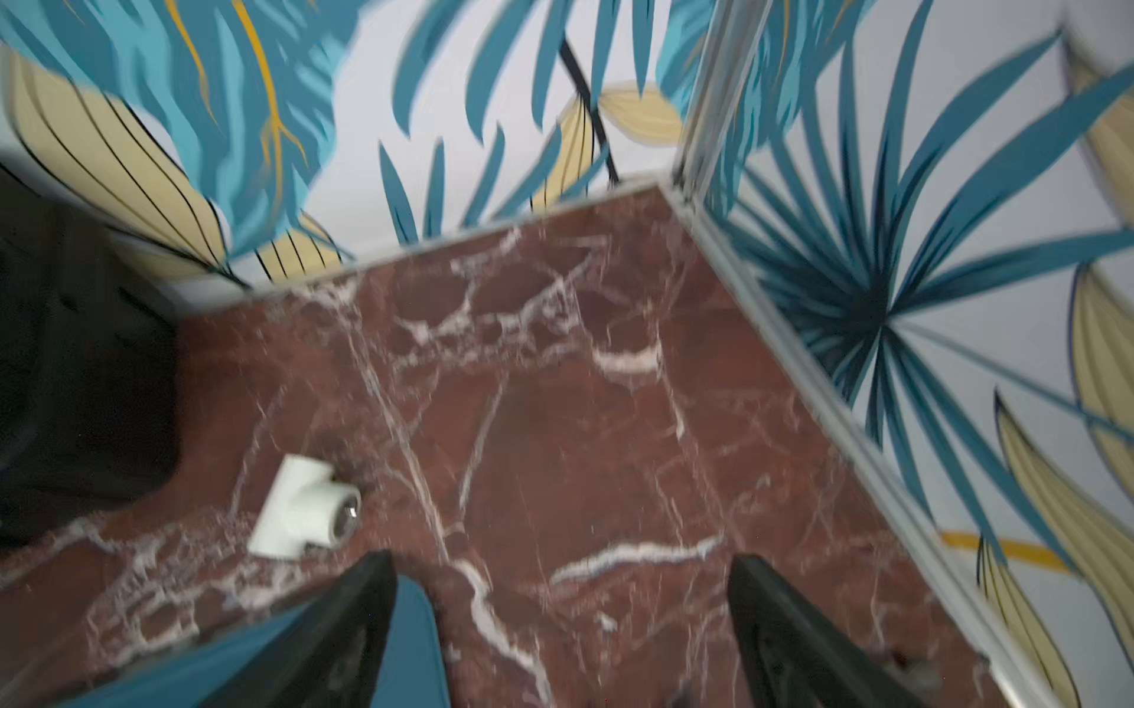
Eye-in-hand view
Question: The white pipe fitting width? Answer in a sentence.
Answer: Width-wise, the white pipe fitting comes in at 6.1 cm.

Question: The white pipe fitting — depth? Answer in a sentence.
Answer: Relative to the camera, the white pipe fitting sits at a depth of 27.4 cm.

